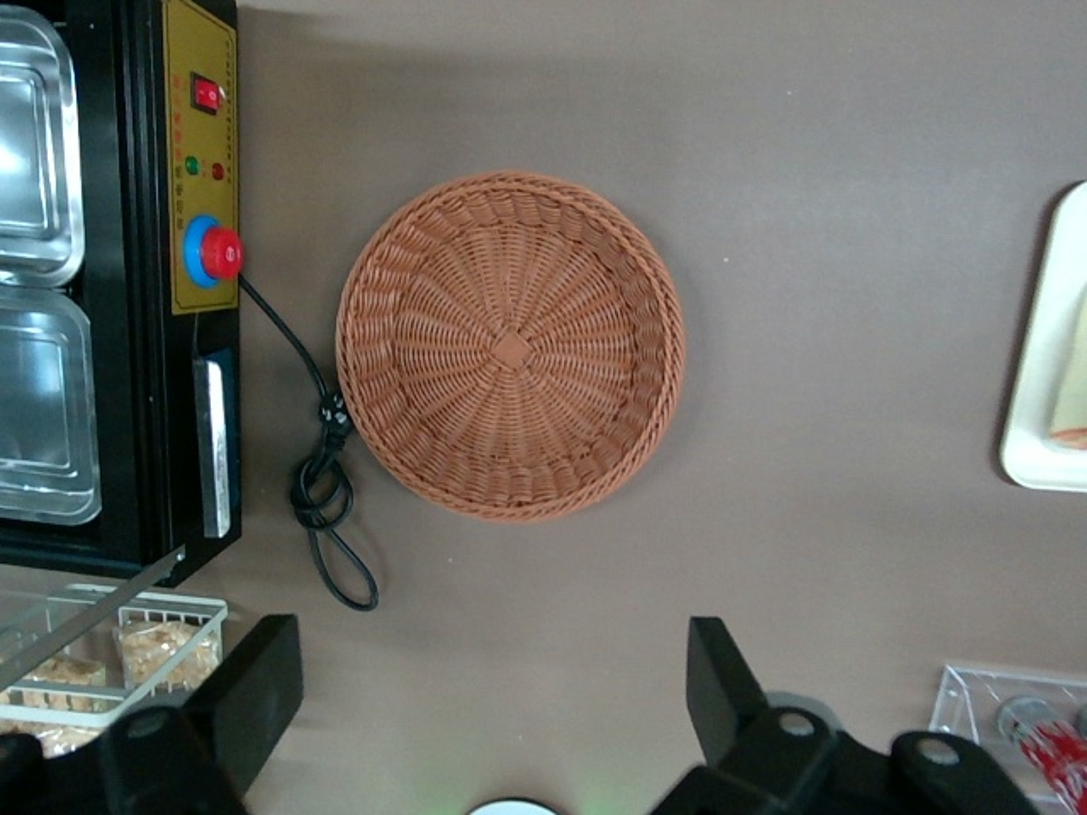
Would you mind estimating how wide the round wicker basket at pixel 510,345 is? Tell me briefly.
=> 0.290 m or so.
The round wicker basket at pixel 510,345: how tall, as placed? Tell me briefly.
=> I'd say 0.059 m.
